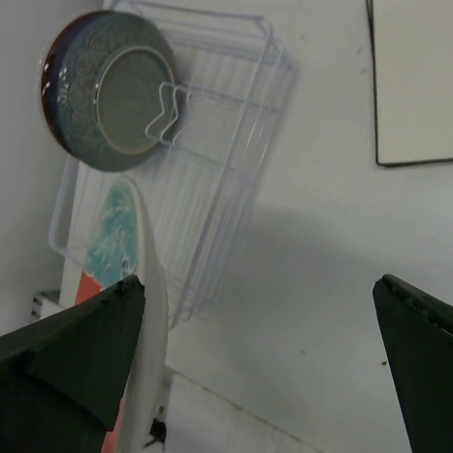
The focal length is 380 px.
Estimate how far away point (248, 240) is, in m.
0.559
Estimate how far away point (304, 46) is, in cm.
52.3
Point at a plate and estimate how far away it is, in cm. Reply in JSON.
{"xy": [116, 62], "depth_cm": 46.6}
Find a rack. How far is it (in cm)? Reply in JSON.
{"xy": [198, 181], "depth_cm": 61.2}
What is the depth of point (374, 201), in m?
0.465
